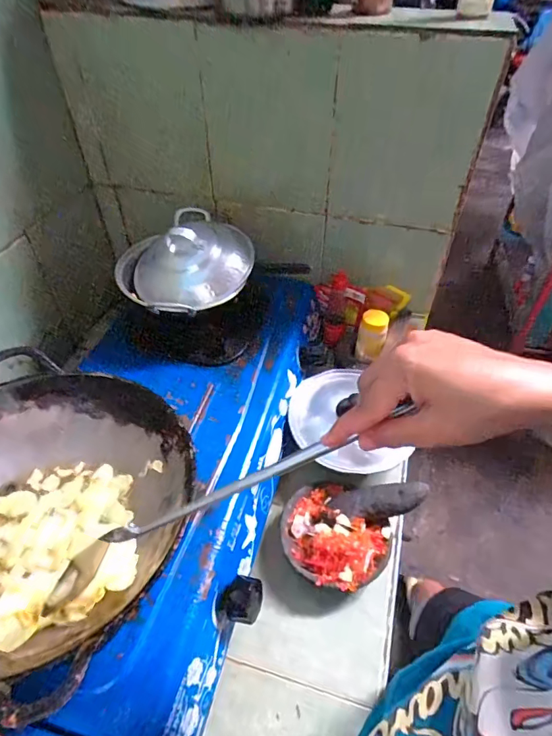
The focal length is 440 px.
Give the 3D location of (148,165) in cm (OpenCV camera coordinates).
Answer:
(-22.9, -36.3, 78.8)

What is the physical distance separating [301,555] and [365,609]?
0.331 ft

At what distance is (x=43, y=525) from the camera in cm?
46.5

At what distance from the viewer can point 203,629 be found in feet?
1.511

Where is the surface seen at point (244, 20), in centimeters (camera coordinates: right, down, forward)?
(-4.2, -46.3, 58.4)

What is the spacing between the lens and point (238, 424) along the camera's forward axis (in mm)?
616

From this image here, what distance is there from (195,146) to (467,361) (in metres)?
0.649

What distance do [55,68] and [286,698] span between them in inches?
36.81

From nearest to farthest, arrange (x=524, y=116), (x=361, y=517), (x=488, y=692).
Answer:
1. (x=488, y=692)
2. (x=361, y=517)
3. (x=524, y=116)

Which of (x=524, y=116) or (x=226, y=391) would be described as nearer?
(x=226, y=391)

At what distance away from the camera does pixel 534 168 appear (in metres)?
1.278

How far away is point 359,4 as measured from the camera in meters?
0.588

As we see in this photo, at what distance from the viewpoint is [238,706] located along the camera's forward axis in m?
0.481

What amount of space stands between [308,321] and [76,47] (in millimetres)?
563

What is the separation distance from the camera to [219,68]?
65.3 centimetres

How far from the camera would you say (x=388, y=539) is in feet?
1.863

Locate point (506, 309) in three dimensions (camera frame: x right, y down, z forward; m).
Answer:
(0.869, -0.220, 1.657)

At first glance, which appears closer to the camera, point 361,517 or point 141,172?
point 361,517

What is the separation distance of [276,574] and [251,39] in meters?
0.720

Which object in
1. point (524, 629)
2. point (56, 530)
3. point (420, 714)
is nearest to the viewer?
point (420, 714)

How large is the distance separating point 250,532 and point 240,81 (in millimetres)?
651

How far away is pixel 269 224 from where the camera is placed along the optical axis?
0.807 metres

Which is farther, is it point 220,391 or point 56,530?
point 220,391
